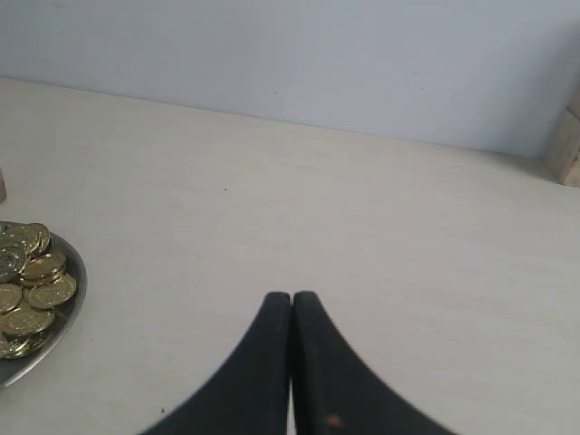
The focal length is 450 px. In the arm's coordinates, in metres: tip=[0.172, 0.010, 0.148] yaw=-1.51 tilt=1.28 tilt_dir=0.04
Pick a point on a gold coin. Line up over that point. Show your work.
Gold coin: pixel (24, 321)
Where the gripper would land: below the image
Gap right in the image ≈ -0.170 m
Gap up in the image ≈ 0.125 m
Image right, in the arm's axes = (cos(yaw), sin(yaw)) = (cos(-1.51), sin(-1.51)) = (0.061, -0.998)
Image up, in the arm's axes = (-sin(yaw), cos(yaw)) = (0.998, 0.061)
Move = gap right * image right + gap up * image up = -0.170 * (0.061, -0.998) + 0.125 * (0.998, 0.061) = (0.114, 0.177) m
New position = tip + move = (0.172, 0.010) + (0.114, 0.177) = (0.286, 0.187) m
Distance to move = sqrt(0.114^2 + 0.177^2) = 0.211 m
Lined up already (within 0.02 m)? 0.211 >= 0.02, so no
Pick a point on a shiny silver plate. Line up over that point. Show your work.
Shiny silver plate: pixel (75, 269)
Where the gripper would land: below the image
Gap right in the image ≈ -0.155 m
Gap up in the image ≈ 0.178 m
Image right, in the arm's axes = (cos(yaw), sin(yaw)) = (cos(-1.51), sin(-1.51)) = (0.061, -0.998)
Image up, in the arm's axes = (-sin(yaw), cos(yaw)) = (0.998, 0.061)
Move = gap right * image right + gap up * image up = -0.155 * (0.061, -0.998) + 0.178 * (0.998, 0.061) = (0.168, 0.166) m
New position = tip + move = (0.172, 0.010) + (0.168, 0.166) = (0.340, 0.176) m
Distance to move = sqrt(0.168^2 + 0.166^2) = 0.236 m
Lined up already (within 0.02 m)? 0.236 >= 0.02, so no
